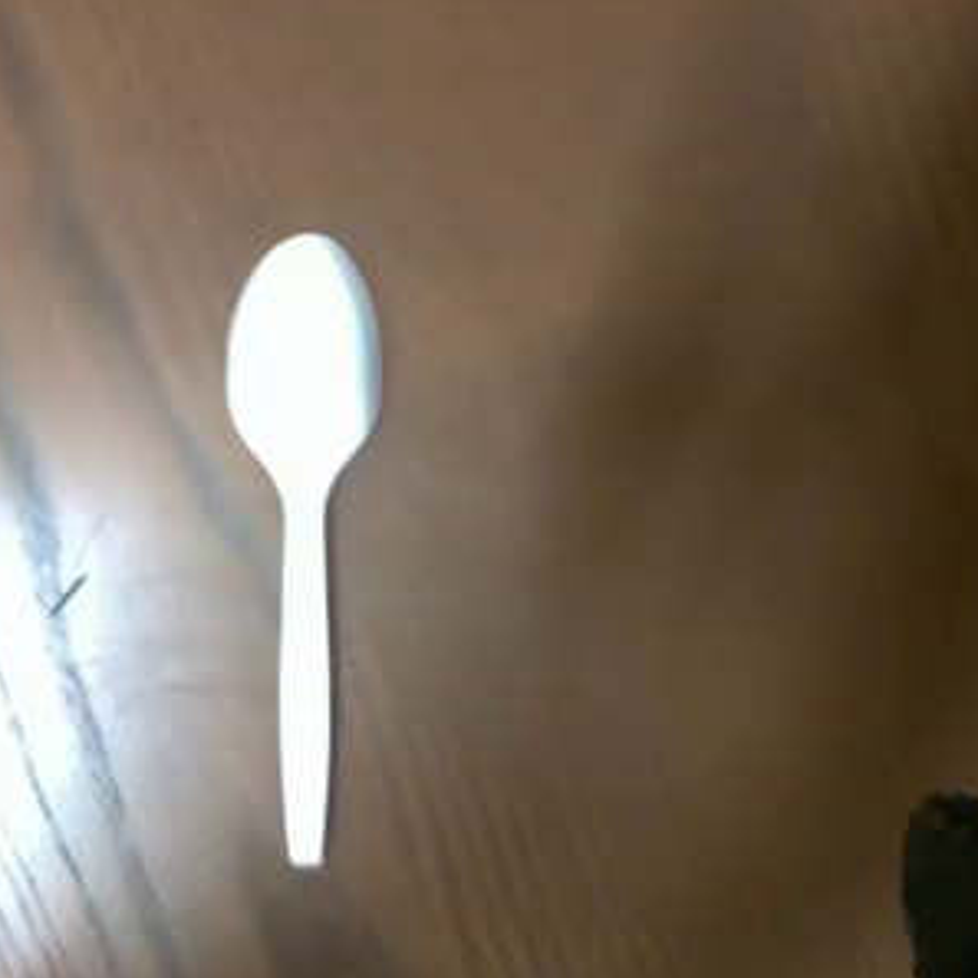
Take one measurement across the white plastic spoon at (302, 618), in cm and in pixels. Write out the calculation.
Physical size ≈ 17.0 cm
Opposite edges: (302, 235), (302, 864)
Size in the image = 864 - 235 = 629 px
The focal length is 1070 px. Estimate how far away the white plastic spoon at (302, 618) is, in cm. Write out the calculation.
Distance = focal length × physical size / size in the image = 1070 × 17.0 / 629 = 28.9 cm
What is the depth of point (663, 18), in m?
0.276
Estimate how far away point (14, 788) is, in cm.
29.3
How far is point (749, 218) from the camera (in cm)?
28.0
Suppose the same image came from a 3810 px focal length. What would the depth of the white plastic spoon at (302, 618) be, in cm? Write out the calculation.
Distance = focal length × physical size / size in the image = 3810 × 17.0 / 629 = 103.0 cm
